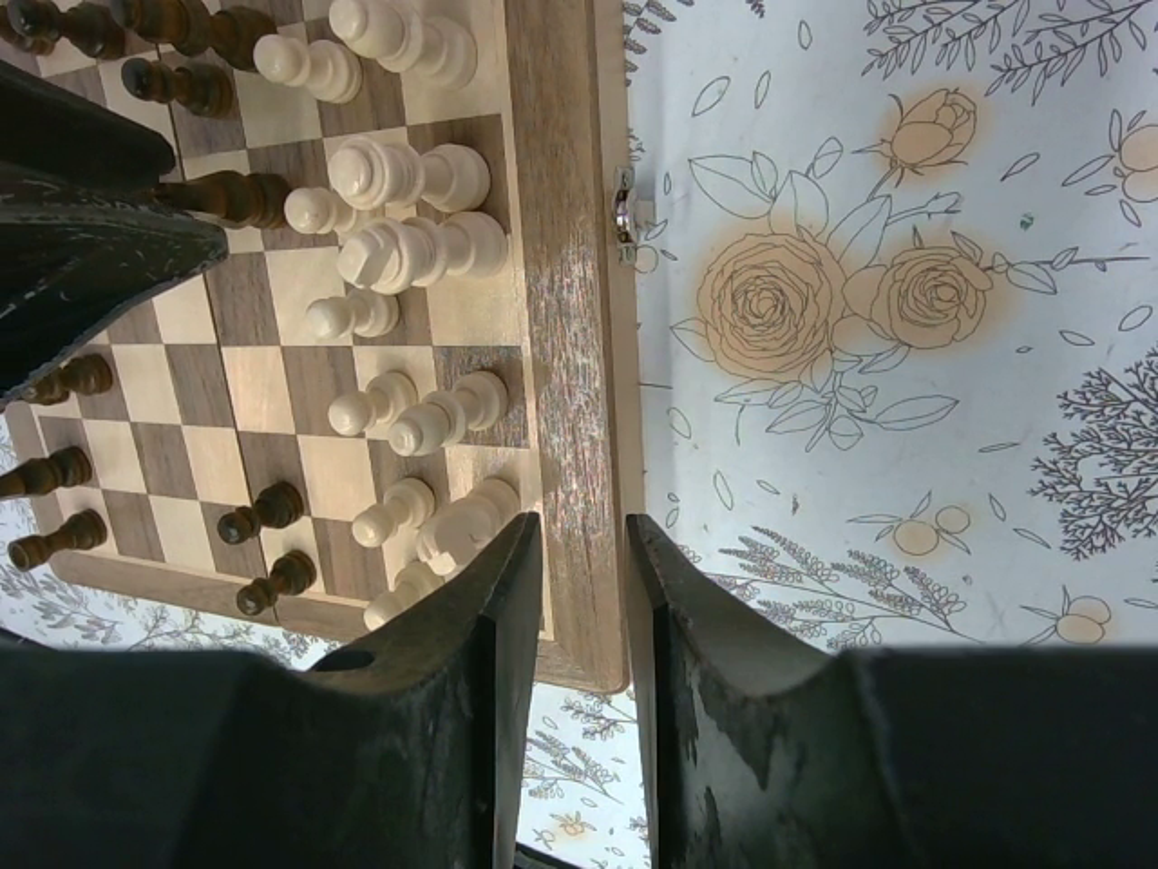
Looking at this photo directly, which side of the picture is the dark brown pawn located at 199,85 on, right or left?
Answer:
Left
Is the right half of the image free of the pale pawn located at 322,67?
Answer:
Yes
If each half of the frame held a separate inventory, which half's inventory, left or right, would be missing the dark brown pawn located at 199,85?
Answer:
Right
